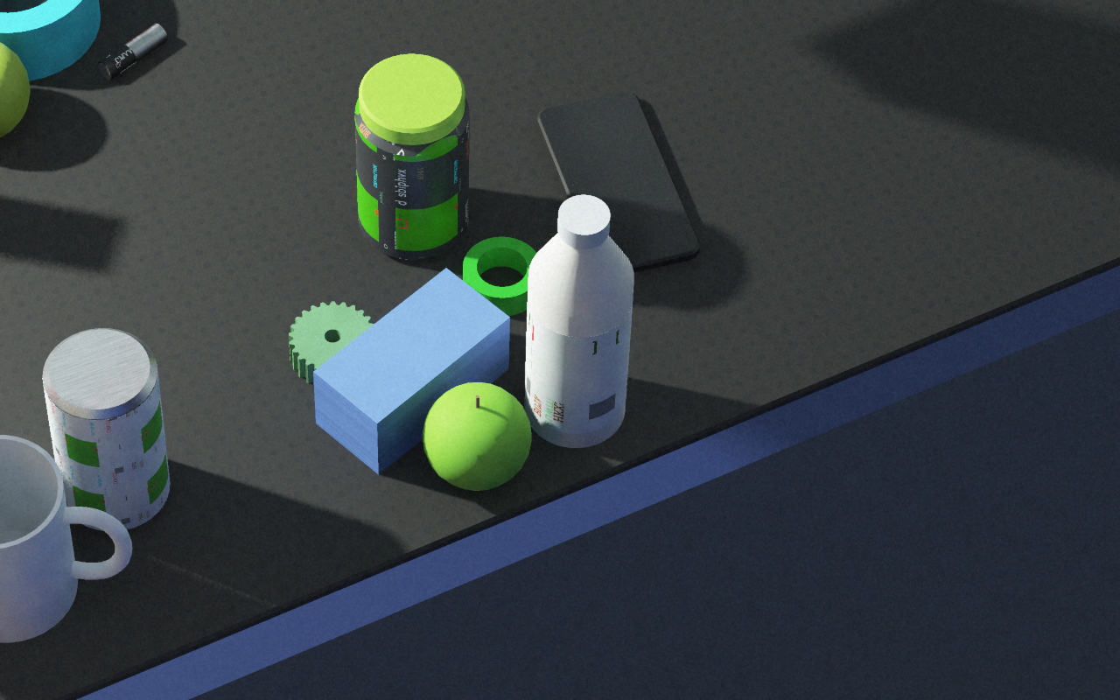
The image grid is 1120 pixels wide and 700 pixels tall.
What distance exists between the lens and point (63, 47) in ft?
7.486

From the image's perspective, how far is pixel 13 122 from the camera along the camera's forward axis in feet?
7.328

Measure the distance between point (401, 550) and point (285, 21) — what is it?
437 millimetres

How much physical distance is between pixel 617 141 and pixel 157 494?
407mm

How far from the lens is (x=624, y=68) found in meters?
2.310

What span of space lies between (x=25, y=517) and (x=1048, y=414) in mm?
741

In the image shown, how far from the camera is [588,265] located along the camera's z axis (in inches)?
78.80

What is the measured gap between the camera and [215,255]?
220.3 centimetres

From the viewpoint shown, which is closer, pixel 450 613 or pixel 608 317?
pixel 450 613

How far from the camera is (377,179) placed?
2.146 m

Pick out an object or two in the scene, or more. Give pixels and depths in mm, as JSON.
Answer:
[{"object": "mug", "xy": [48, 549], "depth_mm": 1974}, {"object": "phone", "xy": [621, 175], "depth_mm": 2242}]

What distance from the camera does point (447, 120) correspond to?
211.1 cm

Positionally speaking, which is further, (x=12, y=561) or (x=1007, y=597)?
(x=12, y=561)

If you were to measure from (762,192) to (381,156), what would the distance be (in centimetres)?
27.1

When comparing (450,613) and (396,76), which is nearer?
(450,613)

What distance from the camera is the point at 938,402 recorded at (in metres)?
1.489

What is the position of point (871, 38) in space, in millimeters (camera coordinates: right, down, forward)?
(210, -210, 2332)

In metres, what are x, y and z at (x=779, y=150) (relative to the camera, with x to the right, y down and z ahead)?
(0.144, -0.131, 2.269)
